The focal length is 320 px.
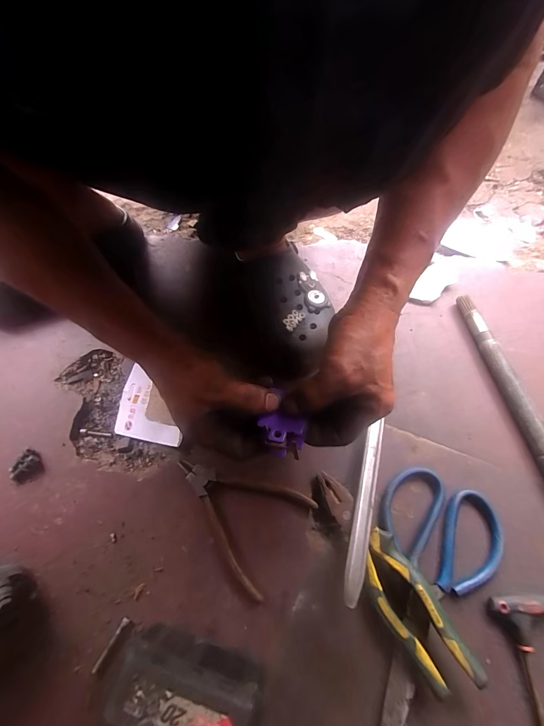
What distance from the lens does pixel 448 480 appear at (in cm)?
36.2

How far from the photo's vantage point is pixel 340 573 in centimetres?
32.8

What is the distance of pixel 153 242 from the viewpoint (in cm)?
51.5

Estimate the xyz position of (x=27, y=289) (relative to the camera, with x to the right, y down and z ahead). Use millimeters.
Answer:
(-204, -62, 269)

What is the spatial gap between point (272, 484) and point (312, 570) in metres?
0.092

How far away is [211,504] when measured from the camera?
1.128 feet

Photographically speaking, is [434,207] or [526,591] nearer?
[434,207]

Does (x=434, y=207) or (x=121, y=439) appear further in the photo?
(x=121, y=439)

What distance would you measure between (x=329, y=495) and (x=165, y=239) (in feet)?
1.445

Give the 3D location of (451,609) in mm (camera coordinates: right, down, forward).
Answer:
(179, 244, 320)

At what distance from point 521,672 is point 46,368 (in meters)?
0.602

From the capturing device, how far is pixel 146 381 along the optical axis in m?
0.405

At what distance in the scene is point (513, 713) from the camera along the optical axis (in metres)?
0.280

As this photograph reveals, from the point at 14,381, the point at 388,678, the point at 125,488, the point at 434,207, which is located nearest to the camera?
the point at 434,207

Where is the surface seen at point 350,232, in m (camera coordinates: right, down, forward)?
(0.134, -0.221, 0.548)

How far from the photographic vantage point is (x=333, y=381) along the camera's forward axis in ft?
0.789

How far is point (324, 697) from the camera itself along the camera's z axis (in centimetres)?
28.4

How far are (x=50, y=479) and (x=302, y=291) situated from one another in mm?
364

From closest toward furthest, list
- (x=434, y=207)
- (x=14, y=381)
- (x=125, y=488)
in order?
(x=434, y=207) < (x=125, y=488) < (x=14, y=381)

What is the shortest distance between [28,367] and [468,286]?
0.630m

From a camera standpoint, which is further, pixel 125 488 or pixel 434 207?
pixel 125 488

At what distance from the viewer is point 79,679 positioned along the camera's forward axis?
0.292 meters

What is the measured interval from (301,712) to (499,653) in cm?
18.8
